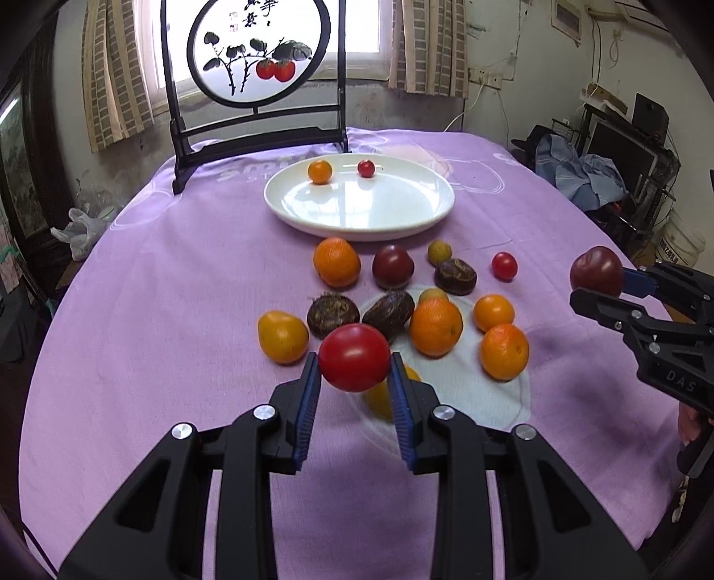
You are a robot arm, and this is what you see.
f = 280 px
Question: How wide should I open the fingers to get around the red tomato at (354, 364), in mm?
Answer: 30 mm

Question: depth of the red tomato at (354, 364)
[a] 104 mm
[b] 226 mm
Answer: [a] 104 mm

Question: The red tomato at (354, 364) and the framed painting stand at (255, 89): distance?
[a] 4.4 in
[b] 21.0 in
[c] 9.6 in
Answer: [b] 21.0 in

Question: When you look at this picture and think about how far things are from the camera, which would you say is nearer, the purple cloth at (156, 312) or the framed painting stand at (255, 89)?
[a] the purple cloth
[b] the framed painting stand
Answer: [a] the purple cloth

